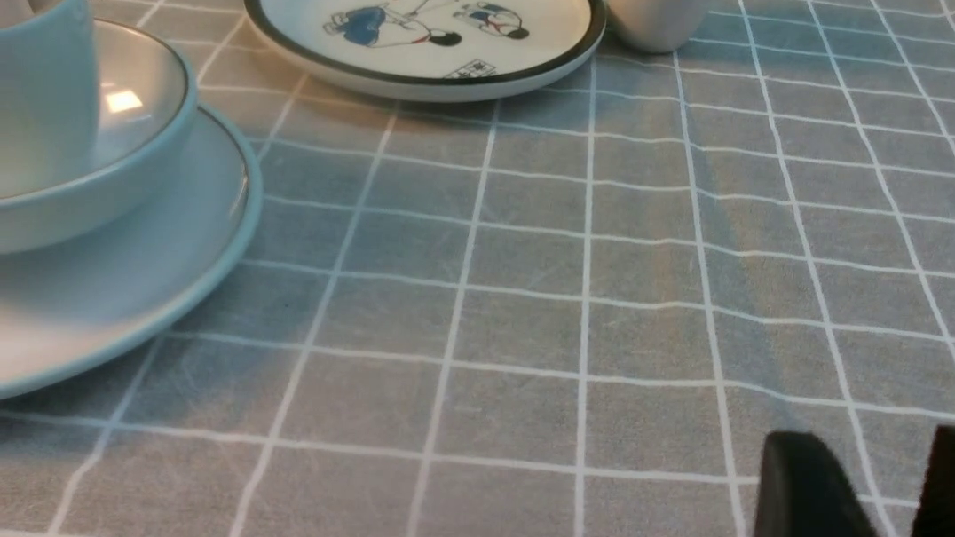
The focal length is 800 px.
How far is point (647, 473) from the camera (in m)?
0.26
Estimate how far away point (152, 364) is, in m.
0.27
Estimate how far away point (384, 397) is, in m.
0.27
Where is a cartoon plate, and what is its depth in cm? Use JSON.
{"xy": [431, 23], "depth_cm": 45.3}
